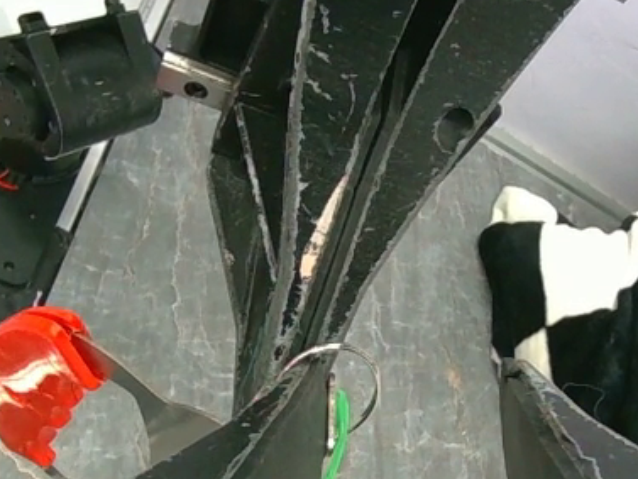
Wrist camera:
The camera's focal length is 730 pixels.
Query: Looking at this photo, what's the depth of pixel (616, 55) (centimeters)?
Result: 73.4 cm
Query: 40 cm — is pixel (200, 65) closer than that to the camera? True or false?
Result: true
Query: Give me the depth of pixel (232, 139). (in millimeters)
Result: 192 mm
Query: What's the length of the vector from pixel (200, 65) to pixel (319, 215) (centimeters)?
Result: 6.6 cm
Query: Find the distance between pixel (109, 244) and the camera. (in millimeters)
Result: 541 mm
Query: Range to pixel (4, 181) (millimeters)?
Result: 506 mm
